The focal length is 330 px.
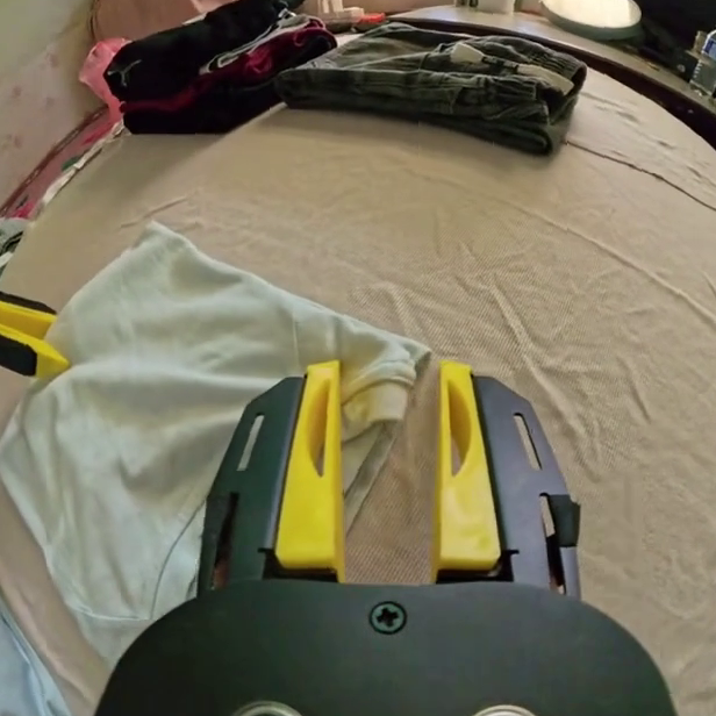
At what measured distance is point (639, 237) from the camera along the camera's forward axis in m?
0.201

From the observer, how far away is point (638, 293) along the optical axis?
0.588 feet

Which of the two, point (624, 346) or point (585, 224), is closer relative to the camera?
point (624, 346)

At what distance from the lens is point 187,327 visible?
0.668 ft

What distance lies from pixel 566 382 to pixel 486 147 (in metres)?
0.250

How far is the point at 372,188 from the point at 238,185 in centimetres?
13.9

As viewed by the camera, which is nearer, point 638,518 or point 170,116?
point 638,518

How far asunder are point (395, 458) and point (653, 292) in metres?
0.226

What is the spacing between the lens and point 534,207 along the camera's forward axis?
225 mm

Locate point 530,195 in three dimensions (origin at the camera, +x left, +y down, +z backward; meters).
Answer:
(-0.144, -0.139, -0.232)

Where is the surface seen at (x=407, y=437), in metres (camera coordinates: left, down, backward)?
(-0.025, 0.041, -0.164)

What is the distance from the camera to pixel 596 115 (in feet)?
0.983

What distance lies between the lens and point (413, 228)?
228mm

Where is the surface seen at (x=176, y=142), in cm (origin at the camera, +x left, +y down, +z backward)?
(27.8, -32.2, -38.7)

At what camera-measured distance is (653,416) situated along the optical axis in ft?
0.467

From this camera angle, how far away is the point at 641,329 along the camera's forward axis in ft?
0.549

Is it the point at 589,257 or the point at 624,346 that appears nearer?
the point at 624,346

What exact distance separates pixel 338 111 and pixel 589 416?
0.418 m

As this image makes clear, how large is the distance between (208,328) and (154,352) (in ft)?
0.146

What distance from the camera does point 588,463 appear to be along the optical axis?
0.141 m

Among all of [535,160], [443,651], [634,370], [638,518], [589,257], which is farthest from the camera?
[535,160]

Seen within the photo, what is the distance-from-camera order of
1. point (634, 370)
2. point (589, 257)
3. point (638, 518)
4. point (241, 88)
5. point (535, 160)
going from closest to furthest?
1. point (638, 518)
2. point (634, 370)
3. point (589, 257)
4. point (535, 160)
5. point (241, 88)

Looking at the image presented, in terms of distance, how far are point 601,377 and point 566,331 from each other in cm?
3.6
